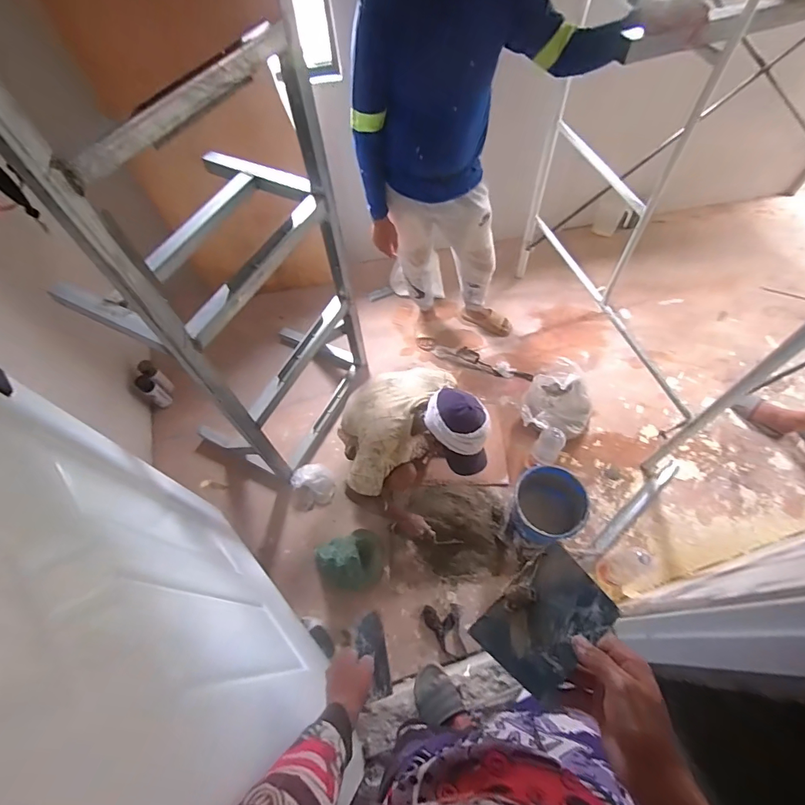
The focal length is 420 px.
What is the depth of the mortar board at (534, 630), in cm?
45.6
